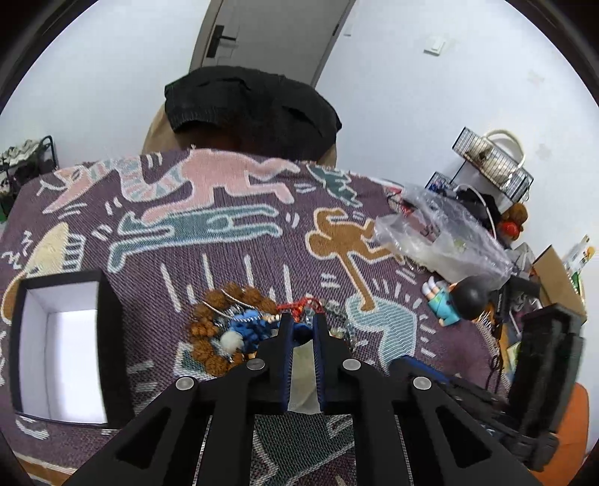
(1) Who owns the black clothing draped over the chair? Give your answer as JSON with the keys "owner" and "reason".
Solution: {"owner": null, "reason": "I can't tell from the photo who the clothing belongs to"}
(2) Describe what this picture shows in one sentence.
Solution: A dark gripper reaches over a table covered with a patterned purple cloth, where a pile of beaded and stringed items lies near an open box, a clear plastic bag and other clutter, with a chair draped in black clothing behind.
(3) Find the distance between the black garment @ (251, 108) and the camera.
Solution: Approx. 475 mm.
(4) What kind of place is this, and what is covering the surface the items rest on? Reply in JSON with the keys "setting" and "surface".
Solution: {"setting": "indoor room with pale walls and a door", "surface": "table covered with a purple patterned cloth"}
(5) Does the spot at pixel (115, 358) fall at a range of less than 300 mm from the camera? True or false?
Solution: True.
